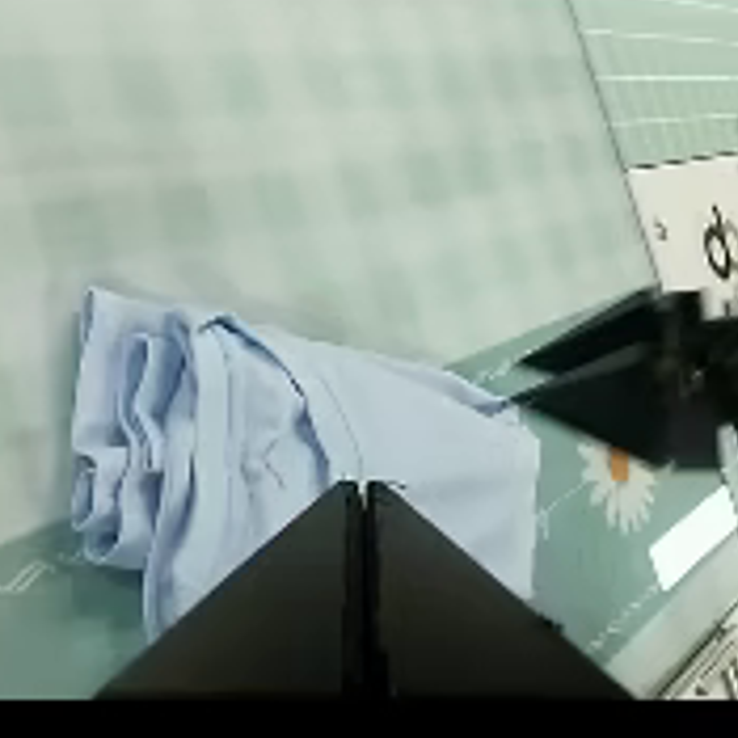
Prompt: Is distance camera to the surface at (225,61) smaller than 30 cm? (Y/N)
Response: N.

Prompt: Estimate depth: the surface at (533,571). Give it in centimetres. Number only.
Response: 74.1

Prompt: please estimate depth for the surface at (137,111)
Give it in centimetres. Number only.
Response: 57.2

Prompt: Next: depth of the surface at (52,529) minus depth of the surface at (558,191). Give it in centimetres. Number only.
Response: -40.7

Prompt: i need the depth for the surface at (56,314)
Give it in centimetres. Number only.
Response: 50.7

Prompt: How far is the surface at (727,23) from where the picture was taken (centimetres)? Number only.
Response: 128.3

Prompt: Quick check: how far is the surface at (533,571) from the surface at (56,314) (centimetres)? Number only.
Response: 40.2

